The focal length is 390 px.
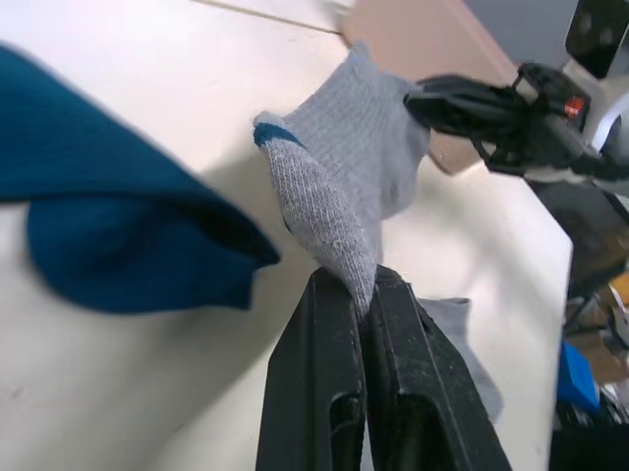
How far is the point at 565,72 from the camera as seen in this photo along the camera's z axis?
0.723 feet

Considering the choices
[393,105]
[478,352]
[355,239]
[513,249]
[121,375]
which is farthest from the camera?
[513,249]

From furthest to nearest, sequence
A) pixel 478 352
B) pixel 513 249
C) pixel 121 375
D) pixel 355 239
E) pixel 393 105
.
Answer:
pixel 513 249
pixel 478 352
pixel 393 105
pixel 121 375
pixel 355 239

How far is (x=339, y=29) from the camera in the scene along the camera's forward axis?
426 mm

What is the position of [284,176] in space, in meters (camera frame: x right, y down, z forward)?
(-0.006, -0.012, 0.081)

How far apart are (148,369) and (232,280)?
0.156 feet

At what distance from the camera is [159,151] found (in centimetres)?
17.4

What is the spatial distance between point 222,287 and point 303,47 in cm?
27.0

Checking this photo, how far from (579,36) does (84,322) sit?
266mm

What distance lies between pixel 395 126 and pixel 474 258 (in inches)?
8.03

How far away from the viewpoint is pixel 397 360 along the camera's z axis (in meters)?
0.061

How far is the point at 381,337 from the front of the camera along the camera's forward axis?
66 millimetres

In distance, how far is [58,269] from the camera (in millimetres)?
124

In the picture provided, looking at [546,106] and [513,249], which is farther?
[513,249]

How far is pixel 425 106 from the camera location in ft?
0.686

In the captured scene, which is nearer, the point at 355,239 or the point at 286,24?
the point at 355,239

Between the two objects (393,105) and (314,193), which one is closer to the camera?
(314,193)

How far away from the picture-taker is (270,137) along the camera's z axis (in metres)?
0.092

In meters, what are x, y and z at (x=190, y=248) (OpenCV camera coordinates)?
(-0.050, 0.006, 0.157)

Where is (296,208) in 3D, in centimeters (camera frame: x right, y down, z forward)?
(-0.4, -0.5, 7.9)

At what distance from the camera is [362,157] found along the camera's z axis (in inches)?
5.82

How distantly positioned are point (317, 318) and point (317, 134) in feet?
0.258

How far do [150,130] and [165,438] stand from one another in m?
0.134
